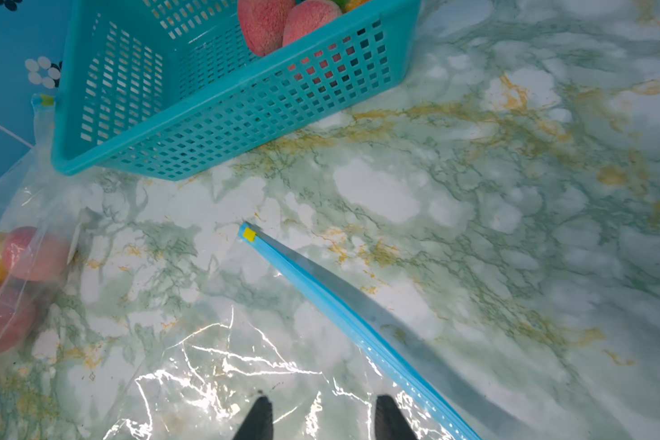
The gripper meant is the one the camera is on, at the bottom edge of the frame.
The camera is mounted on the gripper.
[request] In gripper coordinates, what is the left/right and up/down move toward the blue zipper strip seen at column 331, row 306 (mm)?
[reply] It's 12 mm right and 62 mm down.
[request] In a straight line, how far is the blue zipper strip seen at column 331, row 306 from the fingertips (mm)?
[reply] 145 mm away.
